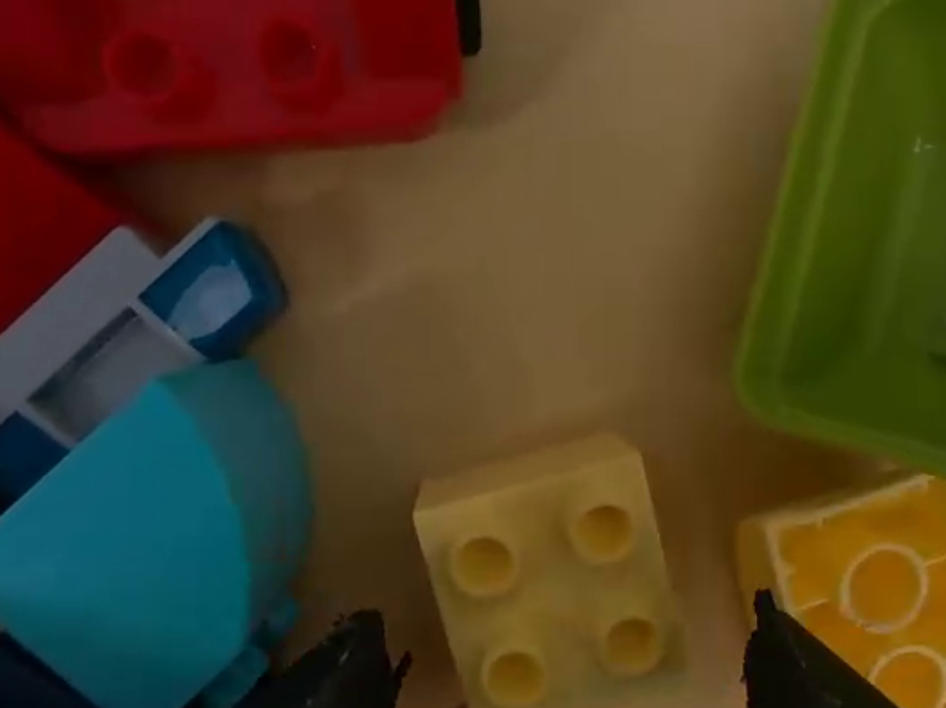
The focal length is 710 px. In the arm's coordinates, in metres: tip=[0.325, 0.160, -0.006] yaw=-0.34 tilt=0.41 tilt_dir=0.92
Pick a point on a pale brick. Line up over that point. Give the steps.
Pale brick: at (559, 608)
Spot straight below the gripper: (560, 636)
Gap right in the image ≈ 0.001 m
Gap up in the image ≈ 0.004 m
Image right, in the arm's axes = (cos(yaw), sin(yaw)) = (cos(-0.34), sin(-0.34)) = (0.943, -0.333)
Image up, in the arm's axes = (-sin(yaw), cos(yaw)) = (0.333, 0.943)
Move = gap right × image right + gap up × image up = 0.001 × (0.943, -0.333) + 0.004 × (0.333, 0.943) = (0.002, 0.003) m
Goal = tip + move = (0.325, 0.160) + (0.002, 0.003) = (0.327, 0.163) m
Length of the move = √(0.002² + 0.003²) = 0.004 m
Already lined up (within 0.02 m)? 0.004 < 0.02, so yes
